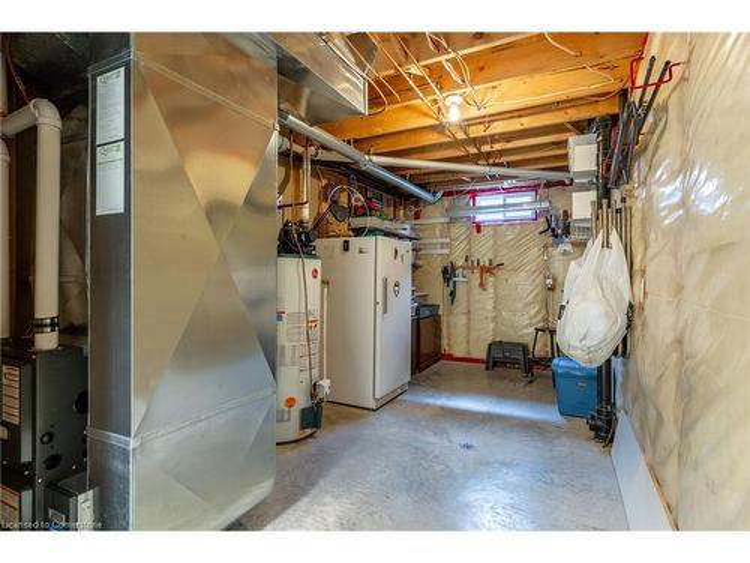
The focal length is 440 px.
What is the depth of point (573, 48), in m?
2.300
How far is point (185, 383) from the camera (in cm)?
163.1
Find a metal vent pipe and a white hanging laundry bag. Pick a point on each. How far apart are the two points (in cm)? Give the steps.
Metal vent pipe: pixel (356, 156), depth: about 321.3 cm
White hanging laundry bag: pixel (594, 304), depth: about 228.7 cm
Gap across the image: about 162.2 cm
Depth gap = 321.3 - 228.7 = 92.6 cm
Straight-line distance = sqrt(gap across the image^2 + depth gap^2) = sqrt(162.2^2 + 92.6^2) = 186.8 cm
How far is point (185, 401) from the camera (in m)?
1.633
